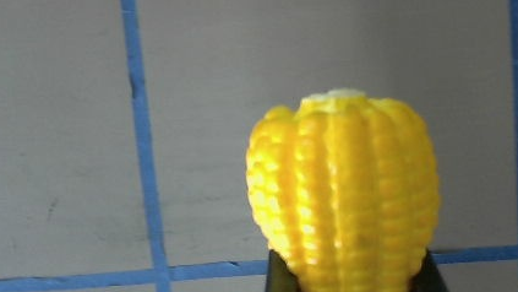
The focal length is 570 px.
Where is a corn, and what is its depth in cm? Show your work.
Location: (343, 168)
Edge pixels: (262, 230), (432, 230)
Apparent size = 432 - 262 = 170 px
Physical size ~ 4.5 cm
Depth = focal length * physical size / apparent size = 570 * 4.5 / 170 = 15.1 cm
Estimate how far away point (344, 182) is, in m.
0.140
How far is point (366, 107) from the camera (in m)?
0.150
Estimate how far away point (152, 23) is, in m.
0.357
